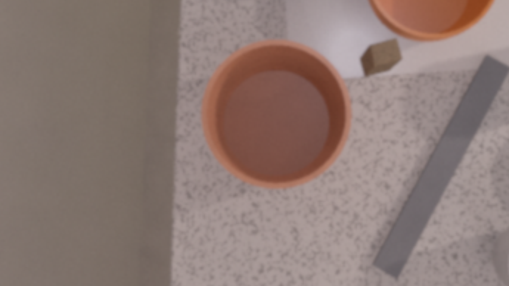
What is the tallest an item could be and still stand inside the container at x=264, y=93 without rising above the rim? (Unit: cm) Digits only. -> 6.8
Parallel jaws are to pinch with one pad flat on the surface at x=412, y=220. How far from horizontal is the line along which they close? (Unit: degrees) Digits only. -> 90
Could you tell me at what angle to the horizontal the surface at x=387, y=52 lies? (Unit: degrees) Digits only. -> 1
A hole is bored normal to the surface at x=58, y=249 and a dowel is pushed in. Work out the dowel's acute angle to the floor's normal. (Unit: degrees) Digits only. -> 90
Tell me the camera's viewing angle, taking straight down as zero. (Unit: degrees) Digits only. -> 4
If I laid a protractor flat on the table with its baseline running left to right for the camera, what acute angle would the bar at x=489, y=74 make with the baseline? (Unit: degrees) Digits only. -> 60
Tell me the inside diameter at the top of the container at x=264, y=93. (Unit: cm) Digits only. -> 9.9
